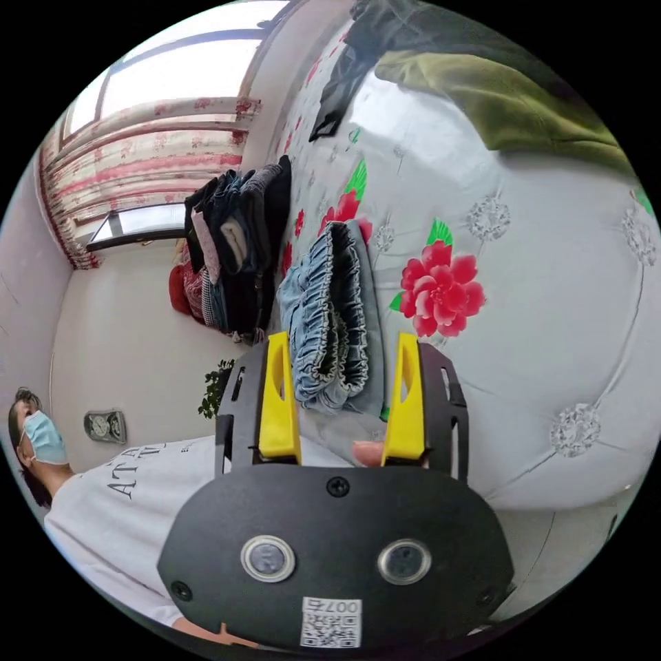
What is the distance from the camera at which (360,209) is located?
0.731ft

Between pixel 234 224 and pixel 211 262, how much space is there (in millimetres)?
170

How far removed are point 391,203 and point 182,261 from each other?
67.12 inches

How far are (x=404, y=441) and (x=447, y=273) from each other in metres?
0.130

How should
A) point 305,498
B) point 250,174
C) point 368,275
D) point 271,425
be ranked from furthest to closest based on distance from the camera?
point 250,174 > point 368,275 > point 271,425 > point 305,498

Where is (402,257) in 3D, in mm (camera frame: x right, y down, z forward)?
(68, -80, 172)

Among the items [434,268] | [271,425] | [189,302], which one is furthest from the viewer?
[189,302]

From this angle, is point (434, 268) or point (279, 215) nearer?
point (434, 268)

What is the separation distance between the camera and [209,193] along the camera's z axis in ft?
1.554

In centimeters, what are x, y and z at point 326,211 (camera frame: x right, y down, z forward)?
(-1.3, -24.6, 32.6)

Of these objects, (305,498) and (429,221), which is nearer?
(305,498)

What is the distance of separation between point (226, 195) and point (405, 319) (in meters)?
0.645

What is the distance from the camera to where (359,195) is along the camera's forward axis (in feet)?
0.726

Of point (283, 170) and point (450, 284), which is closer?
point (450, 284)

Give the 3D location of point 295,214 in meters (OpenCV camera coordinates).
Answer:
(-0.117, -0.382, 0.517)

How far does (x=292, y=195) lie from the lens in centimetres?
54.4

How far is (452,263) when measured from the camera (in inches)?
4.94

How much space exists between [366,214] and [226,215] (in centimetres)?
54.5

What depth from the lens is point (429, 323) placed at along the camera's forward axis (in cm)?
15.2

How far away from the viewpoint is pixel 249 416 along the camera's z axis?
7.0cm

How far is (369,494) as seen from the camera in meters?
0.042

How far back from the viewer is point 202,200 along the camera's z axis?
467 millimetres

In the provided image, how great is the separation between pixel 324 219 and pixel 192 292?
127.4 cm
